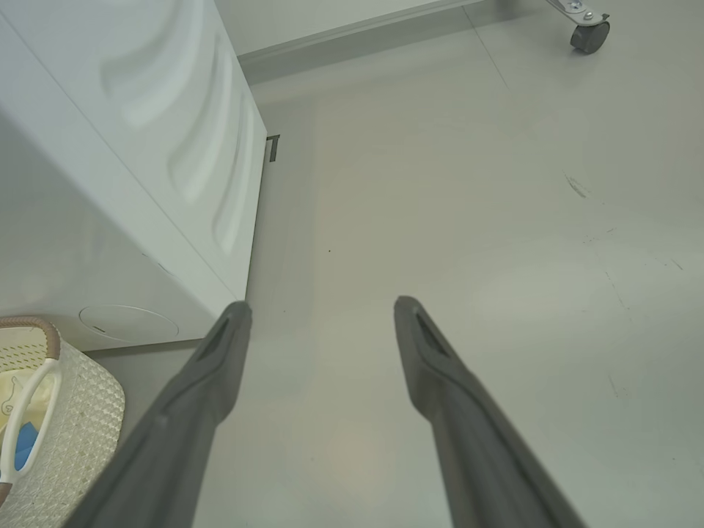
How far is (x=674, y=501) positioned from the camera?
309 mm

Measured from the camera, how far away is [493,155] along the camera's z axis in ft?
1.910

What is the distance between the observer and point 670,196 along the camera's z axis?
1.569ft

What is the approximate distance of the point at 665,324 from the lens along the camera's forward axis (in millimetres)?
393

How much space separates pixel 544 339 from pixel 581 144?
33.0 cm

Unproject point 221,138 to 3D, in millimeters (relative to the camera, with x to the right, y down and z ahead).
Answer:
(-177, -170, 480)

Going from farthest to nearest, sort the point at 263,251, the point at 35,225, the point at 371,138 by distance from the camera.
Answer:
the point at 371,138, the point at 263,251, the point at 35,225

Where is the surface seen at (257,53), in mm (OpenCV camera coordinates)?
(-210, -469, 784)

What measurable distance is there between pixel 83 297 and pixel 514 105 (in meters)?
0.699

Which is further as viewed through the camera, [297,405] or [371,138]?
[371,138]

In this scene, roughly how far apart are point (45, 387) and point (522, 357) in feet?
1.663

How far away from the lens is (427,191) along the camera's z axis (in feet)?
1.854

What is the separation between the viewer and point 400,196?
0.570m

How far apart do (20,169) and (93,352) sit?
0.369m

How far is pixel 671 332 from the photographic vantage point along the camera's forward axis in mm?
387

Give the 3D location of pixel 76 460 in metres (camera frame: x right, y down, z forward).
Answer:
(-0.289, 0.208, 0.351)

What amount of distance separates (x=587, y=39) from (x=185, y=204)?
2.459 ft

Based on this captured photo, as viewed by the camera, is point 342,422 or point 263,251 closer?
point 342,422

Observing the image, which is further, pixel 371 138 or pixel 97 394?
pixel 371 138

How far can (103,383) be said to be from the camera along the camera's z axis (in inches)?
16.15

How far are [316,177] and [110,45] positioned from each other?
378mm

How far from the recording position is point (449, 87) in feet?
2.315

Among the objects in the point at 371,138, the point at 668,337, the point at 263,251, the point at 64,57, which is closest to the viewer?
the point at 64,57
